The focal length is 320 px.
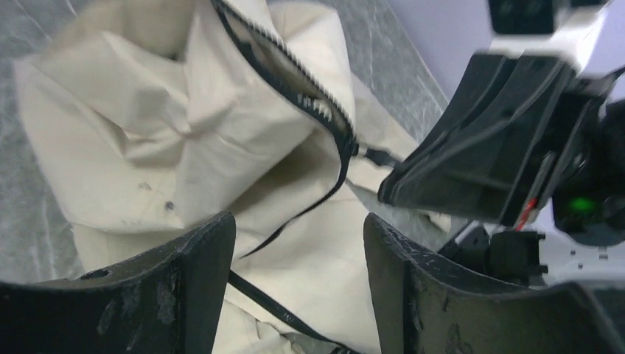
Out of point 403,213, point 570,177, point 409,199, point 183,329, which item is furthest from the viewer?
point 403,213

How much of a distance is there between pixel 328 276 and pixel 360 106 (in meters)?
0.314

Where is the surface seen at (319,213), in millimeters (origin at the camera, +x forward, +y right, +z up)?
(460, 11, -50)

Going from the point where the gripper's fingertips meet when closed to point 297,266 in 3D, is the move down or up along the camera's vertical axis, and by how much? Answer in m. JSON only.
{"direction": "down", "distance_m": 0.089}

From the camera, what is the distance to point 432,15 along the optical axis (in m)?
0.715

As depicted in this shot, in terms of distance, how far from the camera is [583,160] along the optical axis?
0.734 ft

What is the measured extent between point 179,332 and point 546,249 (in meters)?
0.507

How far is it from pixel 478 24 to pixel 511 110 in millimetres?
605

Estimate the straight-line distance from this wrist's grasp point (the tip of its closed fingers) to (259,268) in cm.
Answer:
24.2

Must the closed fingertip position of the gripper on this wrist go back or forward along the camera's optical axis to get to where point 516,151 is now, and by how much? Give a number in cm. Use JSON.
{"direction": "forward", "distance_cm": 3.4}

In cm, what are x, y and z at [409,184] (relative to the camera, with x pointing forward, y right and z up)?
(16.4, 5.0, -0.3)

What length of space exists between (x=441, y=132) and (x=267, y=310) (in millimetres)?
260

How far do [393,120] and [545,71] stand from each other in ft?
1.473

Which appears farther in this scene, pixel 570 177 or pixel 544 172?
pixel 570 177

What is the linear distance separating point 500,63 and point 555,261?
365 millimetres

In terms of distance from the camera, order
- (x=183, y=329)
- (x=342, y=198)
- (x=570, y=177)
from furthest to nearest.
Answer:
(x=342, y=198) → (x=570, y=177) → (x=183, y=329)

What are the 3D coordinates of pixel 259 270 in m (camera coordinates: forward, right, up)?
(0.367, -0.060, -0.105)

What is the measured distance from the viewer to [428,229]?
22.41 inches

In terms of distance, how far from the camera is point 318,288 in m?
0.381

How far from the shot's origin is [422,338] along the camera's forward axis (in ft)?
0.234

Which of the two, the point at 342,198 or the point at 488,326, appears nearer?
the point at 488,326

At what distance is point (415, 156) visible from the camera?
17.5 centimetres

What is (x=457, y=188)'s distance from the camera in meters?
0.183

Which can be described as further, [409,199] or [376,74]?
[376,74]

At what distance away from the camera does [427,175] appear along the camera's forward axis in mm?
167

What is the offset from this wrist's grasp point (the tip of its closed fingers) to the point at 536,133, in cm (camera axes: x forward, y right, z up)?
(2.9, 13.3, 4.3)

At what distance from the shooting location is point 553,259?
0.426m
